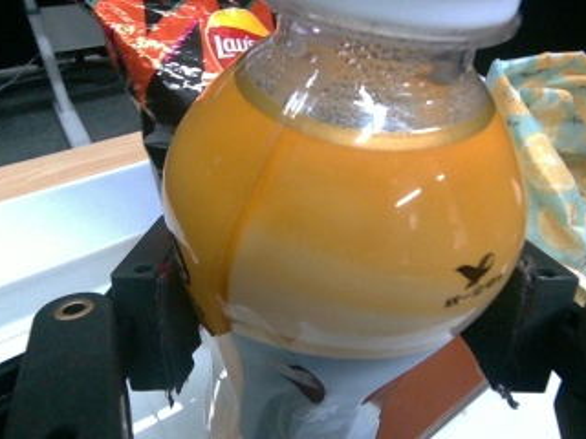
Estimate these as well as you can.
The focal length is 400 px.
### i need the depth for the spot at [65, 75]
About 69.9 inches.

### i need the depth for the spot at [473, 251]
About 2.4 inches.

### i need the depth for the spot at [180, 169]
About 2.6 inches.

### i need the depth for the spot at [206, 39]
About 8.1 inches.

### i need the depth for the spot at [568, 26]
About 44.8 inches.

### i need the depth for the spot at [176, 408]
About 8.6 inches.

